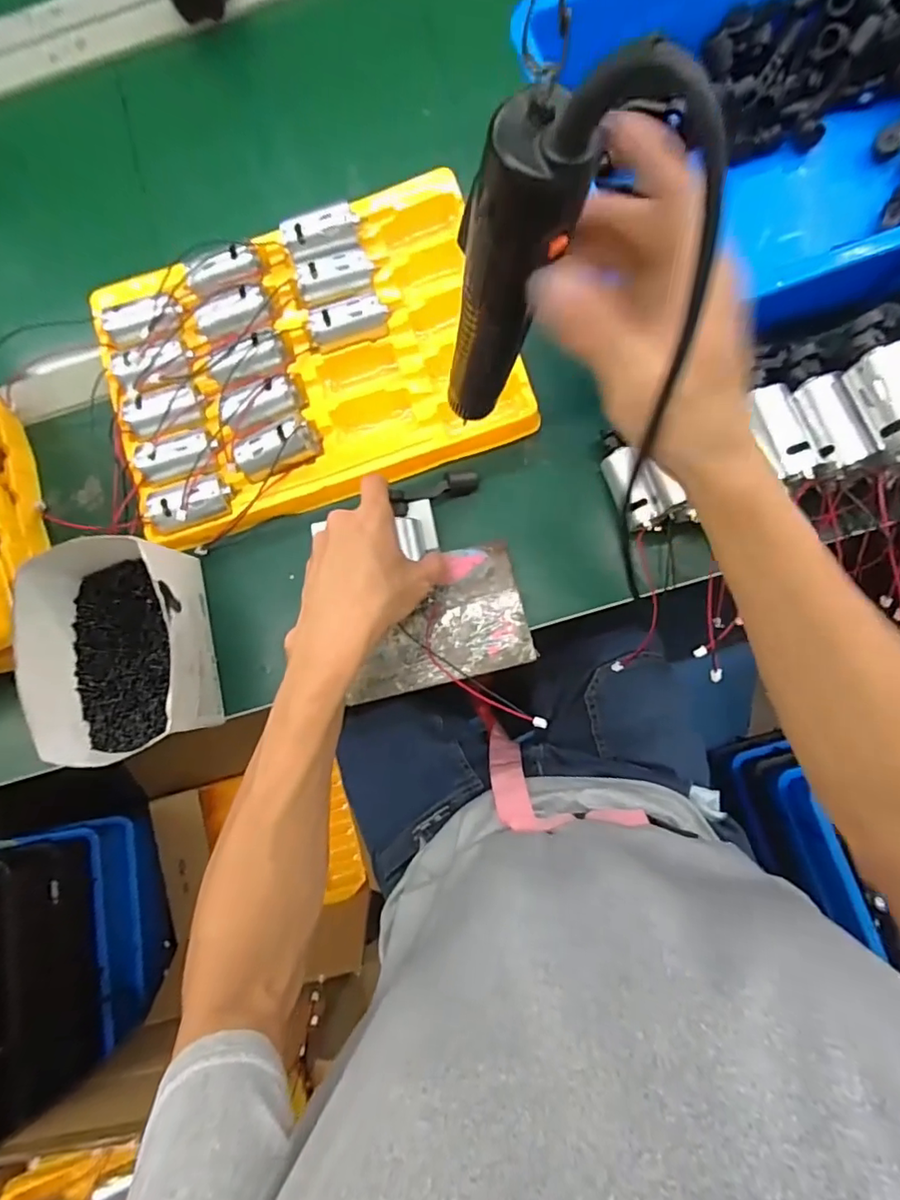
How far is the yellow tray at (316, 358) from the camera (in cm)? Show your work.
Endpoints: (138, 511), (529, 377)
Actual size ≈ 33.6 cm
Size in pixels = √((529 − 138)² + (511 − 377)²) = 413 px
Focal length ≈ 550 px
Distance = focal length × actual size ÷ size in pixels = 550 × 33.6 ÷ 413 = 44.7 cm
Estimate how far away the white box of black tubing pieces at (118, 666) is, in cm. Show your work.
Endpoints: (107, 536), (107, 766)
Actual size ≈ 17.1 cm
Size in pixels = 766 − 536 = 230 px
Distance = focal length × actual size ÷ size in pixels = 550 × 17.1 ÷ 230 = 40.9 cm
